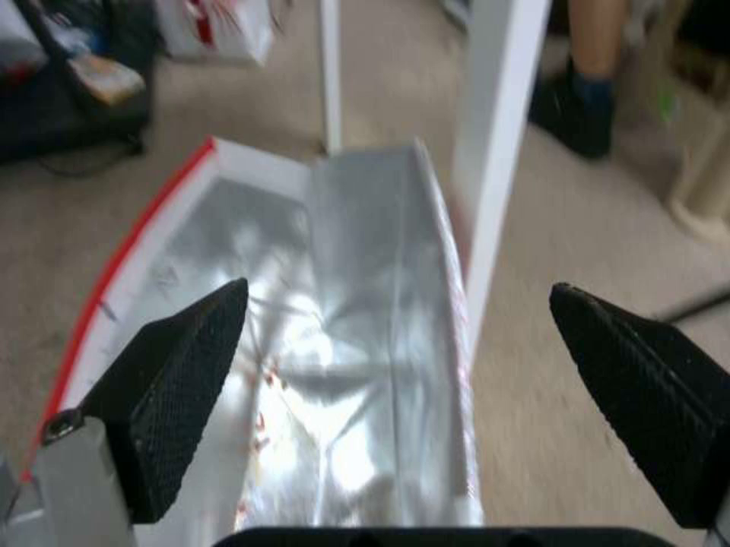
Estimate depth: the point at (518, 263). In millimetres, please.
Close to 651 millimeters.
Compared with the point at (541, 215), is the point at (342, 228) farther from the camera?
No
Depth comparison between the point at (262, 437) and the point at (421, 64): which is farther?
My answer is the point at (421, 64).
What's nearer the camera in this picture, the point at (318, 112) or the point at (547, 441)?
The point at (547, 441) is the nearer one.
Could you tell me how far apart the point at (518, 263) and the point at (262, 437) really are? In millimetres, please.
Around 475 millimeters, point to point.
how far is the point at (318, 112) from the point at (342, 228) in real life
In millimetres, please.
Just about 669 millimeters.
